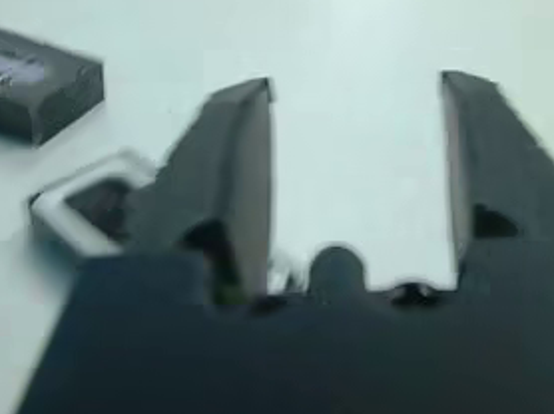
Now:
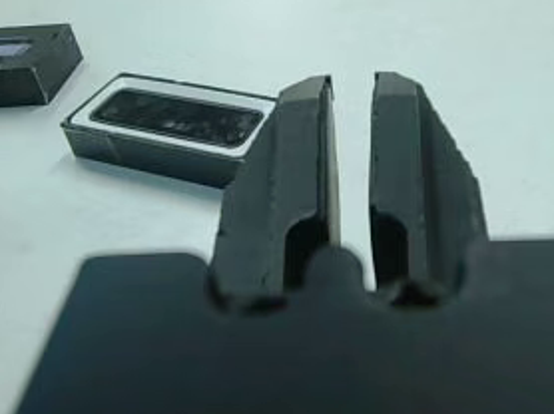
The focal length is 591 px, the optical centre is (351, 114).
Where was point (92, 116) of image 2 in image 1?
[64, 202]
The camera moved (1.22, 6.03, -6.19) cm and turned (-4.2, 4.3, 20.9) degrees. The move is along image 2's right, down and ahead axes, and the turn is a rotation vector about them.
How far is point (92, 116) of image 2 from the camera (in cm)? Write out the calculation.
Match in image 1: (64, 202)
Lens distortion: small
With the camera's turn undone = (64, 202) rotated by (4.2, -4.3, -20.9) degrees = (57, 268)
Shift in y = 268 - 116 = 152 px
Pixels from centre = 268 - 114 = 154 px
Depth = (focal length * move down - pixels from centre * move ahead) / shift = (591 * 6.03 - 154 * (-6.19)) / 152 = (3563.73 - (-953.26)) / 152 = 4516.99 / 152 = 29.7 cm
